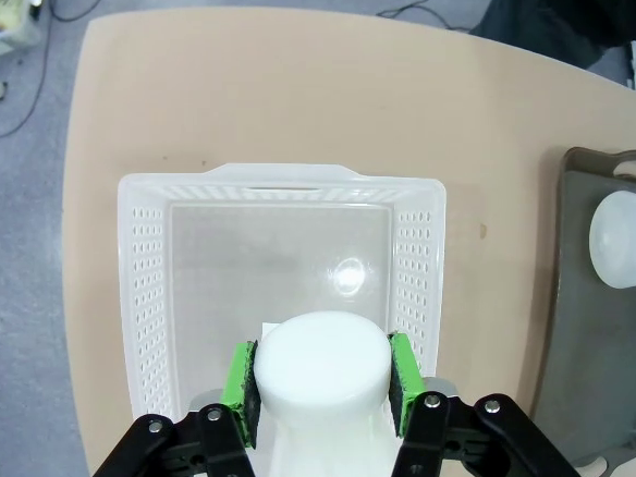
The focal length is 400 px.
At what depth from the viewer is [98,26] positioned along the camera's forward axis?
0.290 metres

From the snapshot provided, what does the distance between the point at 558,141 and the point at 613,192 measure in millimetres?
90

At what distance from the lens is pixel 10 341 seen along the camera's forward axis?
3.340ft

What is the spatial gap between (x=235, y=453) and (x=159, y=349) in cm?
23.0

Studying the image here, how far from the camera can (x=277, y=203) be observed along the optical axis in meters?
0.312

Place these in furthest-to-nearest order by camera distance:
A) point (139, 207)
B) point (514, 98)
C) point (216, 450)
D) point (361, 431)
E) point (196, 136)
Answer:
point (514, 98), point (196, 136), point (139, 207), point (361, 431), point (216, 450)

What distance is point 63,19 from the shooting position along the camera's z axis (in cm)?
100.9

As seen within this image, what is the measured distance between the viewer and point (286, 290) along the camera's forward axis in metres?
0.318

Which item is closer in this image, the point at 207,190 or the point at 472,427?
the point at 472,427

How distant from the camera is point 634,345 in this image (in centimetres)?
36.5

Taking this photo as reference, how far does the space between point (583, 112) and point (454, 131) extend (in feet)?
0.572

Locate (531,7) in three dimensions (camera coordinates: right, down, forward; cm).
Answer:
(32.7, -35.4, 46.4)

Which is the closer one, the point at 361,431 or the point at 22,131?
the point at 361,431

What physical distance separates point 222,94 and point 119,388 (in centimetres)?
27.3

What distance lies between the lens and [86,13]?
1.025 metres

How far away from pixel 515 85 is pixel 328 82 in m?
0.188

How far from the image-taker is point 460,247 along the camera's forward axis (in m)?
0.334

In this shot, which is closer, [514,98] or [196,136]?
[196,136]

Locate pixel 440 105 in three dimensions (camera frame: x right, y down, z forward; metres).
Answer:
(0.110, -0.119, 0.328)

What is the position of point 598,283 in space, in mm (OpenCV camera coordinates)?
(305, 46, 351)

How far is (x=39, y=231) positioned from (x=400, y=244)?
1.178 meters

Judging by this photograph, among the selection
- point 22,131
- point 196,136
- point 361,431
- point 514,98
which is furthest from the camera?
point 22,131

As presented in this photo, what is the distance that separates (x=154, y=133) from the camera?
0.989 ft
